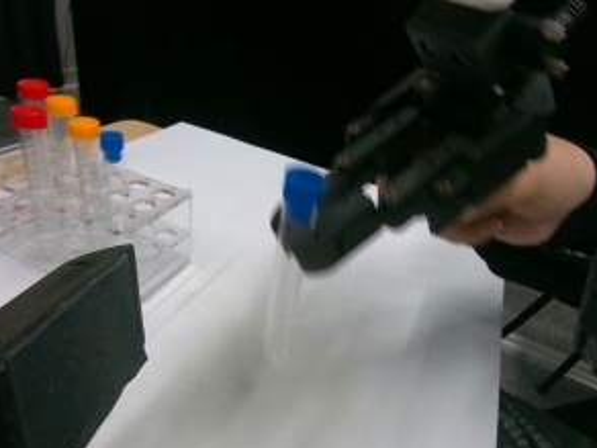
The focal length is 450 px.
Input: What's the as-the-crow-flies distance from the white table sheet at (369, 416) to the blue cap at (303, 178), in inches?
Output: Approximately 7.3 inches
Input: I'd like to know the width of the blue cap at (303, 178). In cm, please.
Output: Approximately 1.5 centimeters
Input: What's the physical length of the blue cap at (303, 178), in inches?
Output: Approximately 0.9 inches
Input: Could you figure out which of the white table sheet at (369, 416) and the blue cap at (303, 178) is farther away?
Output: The white table sheet
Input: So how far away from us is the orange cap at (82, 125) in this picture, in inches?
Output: Approximately 12.3 inches
